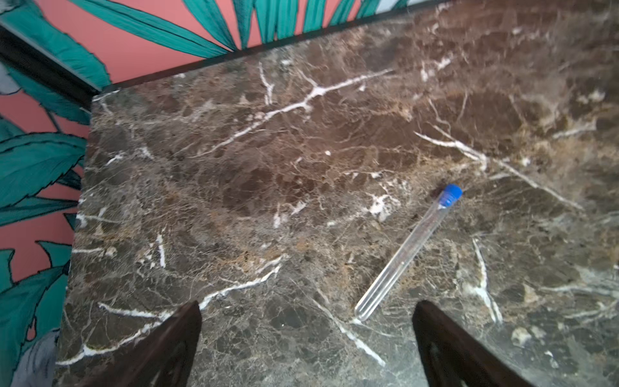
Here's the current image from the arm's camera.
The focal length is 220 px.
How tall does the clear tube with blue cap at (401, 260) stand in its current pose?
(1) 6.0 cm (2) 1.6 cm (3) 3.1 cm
2
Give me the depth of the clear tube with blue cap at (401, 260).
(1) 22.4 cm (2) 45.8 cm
1
